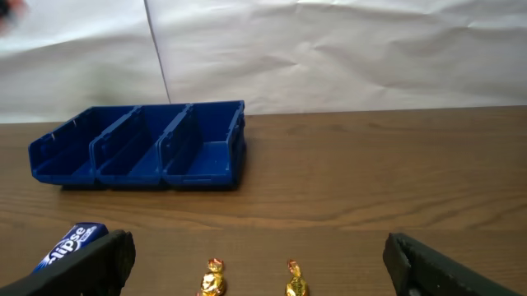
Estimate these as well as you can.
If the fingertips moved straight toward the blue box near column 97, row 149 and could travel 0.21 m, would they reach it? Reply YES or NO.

NO

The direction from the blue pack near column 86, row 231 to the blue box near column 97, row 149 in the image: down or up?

Up

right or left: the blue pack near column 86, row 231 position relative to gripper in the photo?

Left

